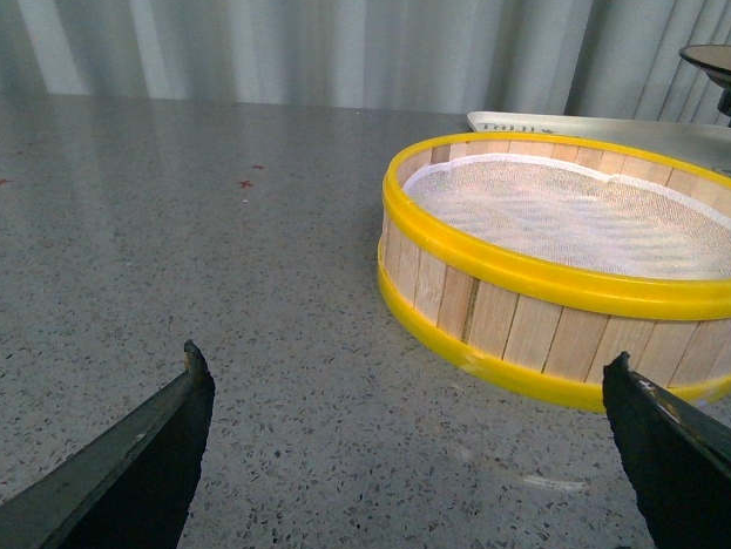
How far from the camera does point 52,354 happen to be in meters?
0.220

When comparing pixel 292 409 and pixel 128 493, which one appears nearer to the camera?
pixel 128 493

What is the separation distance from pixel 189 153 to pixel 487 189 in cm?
31.6

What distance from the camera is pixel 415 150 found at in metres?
0.311

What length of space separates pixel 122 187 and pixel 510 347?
1.163ft

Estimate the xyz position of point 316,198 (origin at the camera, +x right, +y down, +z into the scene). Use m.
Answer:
(-0.042, -0.064, 0.400)

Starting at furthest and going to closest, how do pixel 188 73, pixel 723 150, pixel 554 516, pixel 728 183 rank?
pixel 188 73 → pixel 723 150 → pixel 728 183 → pixel 554 516

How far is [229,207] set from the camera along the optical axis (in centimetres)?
37.7

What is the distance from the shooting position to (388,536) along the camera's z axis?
6.05 inches

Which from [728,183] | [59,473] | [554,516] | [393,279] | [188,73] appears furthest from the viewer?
[188,73]

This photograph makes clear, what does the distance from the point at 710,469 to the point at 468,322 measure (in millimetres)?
140

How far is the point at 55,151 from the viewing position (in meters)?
0.473

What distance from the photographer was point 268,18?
25.65 inches

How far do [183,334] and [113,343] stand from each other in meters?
0.033

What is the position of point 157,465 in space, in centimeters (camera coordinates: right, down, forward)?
(-3.4, 3.1, 7.6)

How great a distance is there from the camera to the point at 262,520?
0.156 m

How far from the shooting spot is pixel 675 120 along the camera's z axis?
0.709m

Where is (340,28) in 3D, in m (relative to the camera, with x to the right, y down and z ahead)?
(-0.034, -0.344, 0.657)

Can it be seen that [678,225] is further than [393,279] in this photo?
Yes

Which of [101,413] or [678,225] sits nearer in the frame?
[101,413]

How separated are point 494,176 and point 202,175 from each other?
26.2cm

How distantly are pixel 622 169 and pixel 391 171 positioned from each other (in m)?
0.188

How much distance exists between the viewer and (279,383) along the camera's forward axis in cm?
21.2
